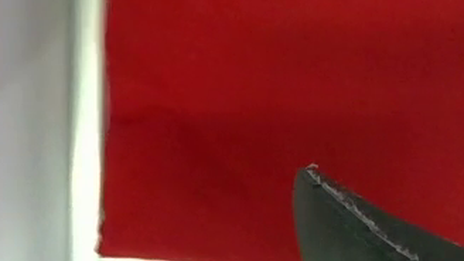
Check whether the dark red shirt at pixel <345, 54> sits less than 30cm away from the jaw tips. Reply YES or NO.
YES
